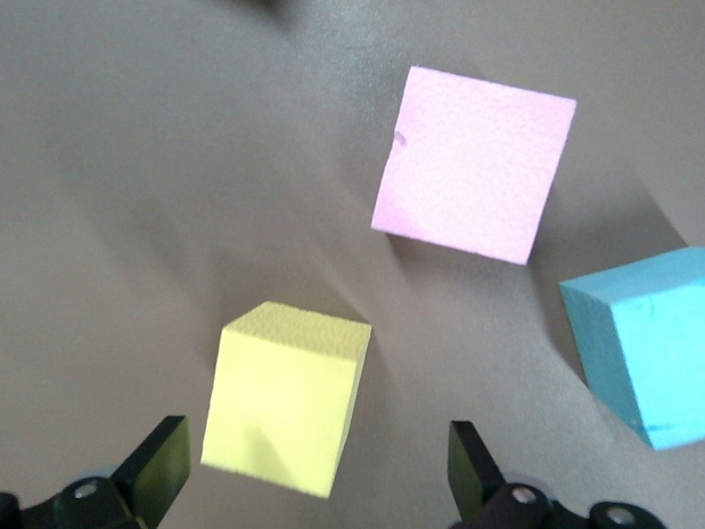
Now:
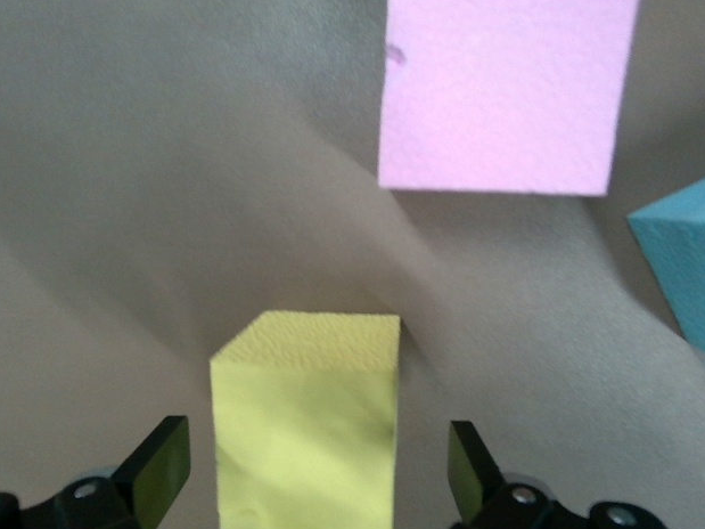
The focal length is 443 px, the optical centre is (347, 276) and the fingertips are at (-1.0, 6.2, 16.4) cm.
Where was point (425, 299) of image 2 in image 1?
[394, 316]
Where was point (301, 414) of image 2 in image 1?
[281, 382]
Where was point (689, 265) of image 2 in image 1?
[589, 327]
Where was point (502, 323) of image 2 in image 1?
[451, 347]
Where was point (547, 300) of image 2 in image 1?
[488, 336]
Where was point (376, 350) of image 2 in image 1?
[347, 346]
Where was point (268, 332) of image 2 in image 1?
[267, 317]
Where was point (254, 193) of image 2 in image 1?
[277, 206]
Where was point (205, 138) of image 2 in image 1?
[247, 155]
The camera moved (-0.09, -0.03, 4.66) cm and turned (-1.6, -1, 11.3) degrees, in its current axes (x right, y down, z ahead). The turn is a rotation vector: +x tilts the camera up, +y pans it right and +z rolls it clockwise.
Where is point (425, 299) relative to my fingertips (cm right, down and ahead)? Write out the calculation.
In image 1: (394, 316)
Lens distortion: small
Without the rotation = (394, 316) rotated by (1.6, 1, -11.3) degrees = (407, 293)
Shift in x = 407 - 425 = -18 px
Pixels from centre = 407 - 347 = 60 px
Depth = (focal length · move right - pixels from centre · move ahead) / shift = (443 · (-0.09) - 60 · 4.66) / (-18) = (-39.87 - 279.6) / (-18) = -319.47 / (-18) = 17.7 cm
Right of the camera = (x - centre x) · depth / focal length = (425 - 347) · 17.7 / 443 = 3.1 cm
Down from the camera = (y - centre y) · depth / focal length = (299 - 276) · 17.7 / 443 = 0.9 cm
From the fingertips = (right, down, depth) - fingertips = (3.1, 0.9, 17.7) - (-1.0, 6.2, 16.4) = (4.1, -5.3, 1.3) cm
Between the fingers? no
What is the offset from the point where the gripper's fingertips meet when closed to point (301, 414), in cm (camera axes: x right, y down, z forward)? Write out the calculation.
In image 1: (281, 382)
Lens distortion: small
Without the rotation = (281, 382) rotated by (1.6, 1, -11.3) degrees = (310, 379)
Shift in y = 379 - 414 = -35 px
Pixels from centre = 379 - 276 = 103 px
Depth = (focal length · move down - pixels from centre · move ahead) / shift = (443 · (-0.03) - 103 · 4.66) / (-35) = (-13.29 - 479.98) / (-35) = -493.27 / (-35) = 14.1 cm
Right of the camera = (x - centre x) · depth / focal length = (301 - 347) · 14.1 / 443 = -1.5 cm
Down from the camera = (y - centre y) · depth / focal length = (414 - 276) · 14.1 / 443 = 4.4 cm
From the fingertips = (right, down, depth) - fingertips = (-1.5, 4.4, 14.1) - (-1.0, 6.2, 16.4) = (-0.5, -1.8, -2.3) cm
Between the fingers? no
